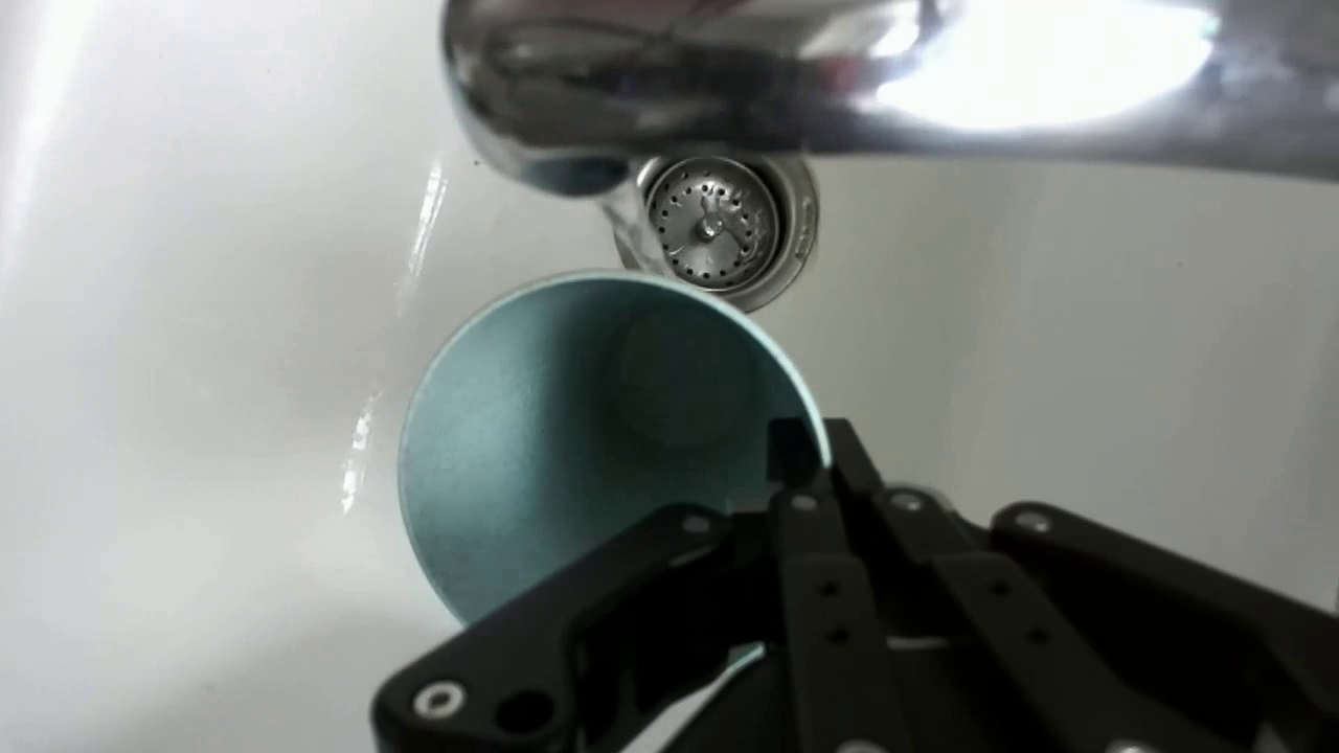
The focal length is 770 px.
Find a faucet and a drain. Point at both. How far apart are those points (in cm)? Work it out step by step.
Faucet: at (807, 82), depth ≈ 8.5 cm
Drain: at (732, 207), depth ≈ 43.0 cm
Gap across the image ≈ 6.7 cm
Depth gap = 43.0 − 8.5 = 34.5 cm
Straight-line distance = √(gap across the image² + depth gap²) = √(6.7² + 34.5²) = 35.1 cm
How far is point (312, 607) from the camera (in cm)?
41.4
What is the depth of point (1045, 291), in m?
0.402
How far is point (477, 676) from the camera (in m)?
0.088
